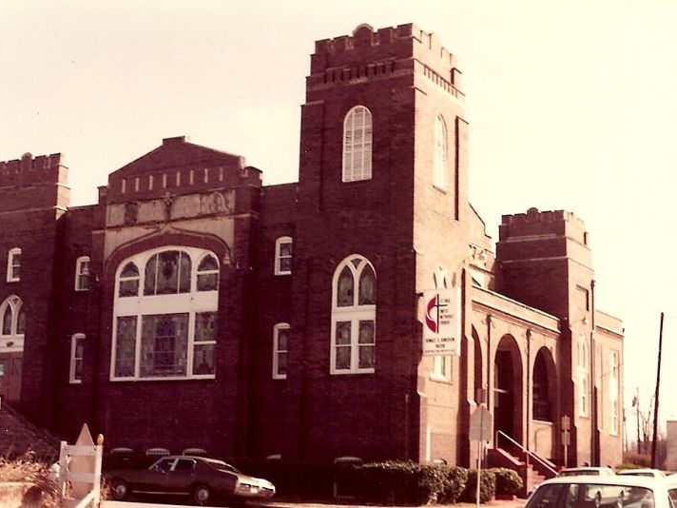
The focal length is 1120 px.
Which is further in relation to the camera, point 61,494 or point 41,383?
point 41,383

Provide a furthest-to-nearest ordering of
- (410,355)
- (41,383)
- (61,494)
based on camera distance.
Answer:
(41,383) > (410,355) > (61,494)

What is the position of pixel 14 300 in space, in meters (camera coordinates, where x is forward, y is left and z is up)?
(45.52, 13.14, -1.87)

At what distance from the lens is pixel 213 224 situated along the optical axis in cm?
4105

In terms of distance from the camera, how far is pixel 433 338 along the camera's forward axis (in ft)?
117

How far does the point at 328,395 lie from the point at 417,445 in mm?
3694

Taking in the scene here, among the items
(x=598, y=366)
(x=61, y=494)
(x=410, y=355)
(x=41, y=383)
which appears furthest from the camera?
(x=598, y=366)

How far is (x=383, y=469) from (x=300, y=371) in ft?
16.7

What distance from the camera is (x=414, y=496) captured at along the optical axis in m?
33.7

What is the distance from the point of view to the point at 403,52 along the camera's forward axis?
124ft

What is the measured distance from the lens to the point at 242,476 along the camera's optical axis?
3272cm

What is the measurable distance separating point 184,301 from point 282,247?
4230 millimetres

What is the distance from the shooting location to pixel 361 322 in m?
37.0

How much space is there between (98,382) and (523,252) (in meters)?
20.6

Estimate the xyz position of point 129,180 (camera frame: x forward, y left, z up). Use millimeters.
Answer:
(42997, 8007, 2827)

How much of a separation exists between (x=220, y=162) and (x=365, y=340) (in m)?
9.15

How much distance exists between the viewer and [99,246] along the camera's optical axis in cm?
4335

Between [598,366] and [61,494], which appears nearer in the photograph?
[61,494]

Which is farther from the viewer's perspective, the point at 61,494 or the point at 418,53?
the point at 418,53

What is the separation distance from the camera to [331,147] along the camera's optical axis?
38.6 meters

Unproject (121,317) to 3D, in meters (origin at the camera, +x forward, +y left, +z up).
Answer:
(42.53, 8.24, -2.40)

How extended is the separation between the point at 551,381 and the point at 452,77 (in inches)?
620

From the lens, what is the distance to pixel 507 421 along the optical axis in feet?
148
